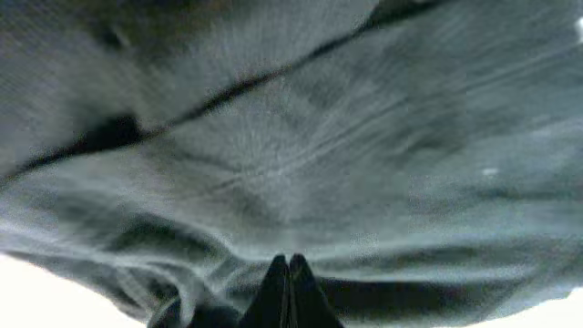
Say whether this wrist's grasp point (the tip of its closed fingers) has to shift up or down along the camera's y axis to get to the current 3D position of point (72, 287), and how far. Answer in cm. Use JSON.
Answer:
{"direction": "down", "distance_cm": 4.0}

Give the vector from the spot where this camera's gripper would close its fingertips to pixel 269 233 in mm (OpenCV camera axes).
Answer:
(-12, 4, 65)

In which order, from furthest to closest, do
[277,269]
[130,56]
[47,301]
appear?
[47,301]
[130,56]
[277,269]

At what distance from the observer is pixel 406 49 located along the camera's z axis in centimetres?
10.5

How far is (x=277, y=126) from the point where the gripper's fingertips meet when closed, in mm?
57

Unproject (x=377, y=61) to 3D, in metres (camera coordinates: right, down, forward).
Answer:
(0.031, -0.038, 0.108)

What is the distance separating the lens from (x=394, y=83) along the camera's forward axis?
11.3 cm

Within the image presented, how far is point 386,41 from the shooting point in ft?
0.339

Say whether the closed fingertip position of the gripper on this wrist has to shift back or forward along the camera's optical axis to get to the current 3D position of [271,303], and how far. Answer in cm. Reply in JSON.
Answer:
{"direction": "back", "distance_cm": 3.2}

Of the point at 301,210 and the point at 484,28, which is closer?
the point at 484,28

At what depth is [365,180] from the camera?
144mm

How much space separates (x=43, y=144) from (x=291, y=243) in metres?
0.123

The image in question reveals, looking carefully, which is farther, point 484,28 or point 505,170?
point 505,170

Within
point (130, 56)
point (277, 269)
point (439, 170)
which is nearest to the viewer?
point (277, 269)

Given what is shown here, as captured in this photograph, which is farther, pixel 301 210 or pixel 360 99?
pixel 301 210

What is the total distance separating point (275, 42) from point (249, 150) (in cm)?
4.7

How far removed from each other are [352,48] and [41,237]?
0.172 m

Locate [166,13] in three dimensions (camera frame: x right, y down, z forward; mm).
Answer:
(-40, -48, 92)

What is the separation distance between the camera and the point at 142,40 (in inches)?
3.82

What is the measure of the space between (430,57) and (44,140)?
6.04 inches

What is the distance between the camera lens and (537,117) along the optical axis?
0.401ft

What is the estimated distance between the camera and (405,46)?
0.343 ft

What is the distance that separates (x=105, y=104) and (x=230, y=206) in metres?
0.070

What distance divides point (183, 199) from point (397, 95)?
0.354ft

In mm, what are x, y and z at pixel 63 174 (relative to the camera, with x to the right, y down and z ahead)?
(-101, 4, 129)

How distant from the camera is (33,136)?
11.6 cm

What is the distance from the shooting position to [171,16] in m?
0.093
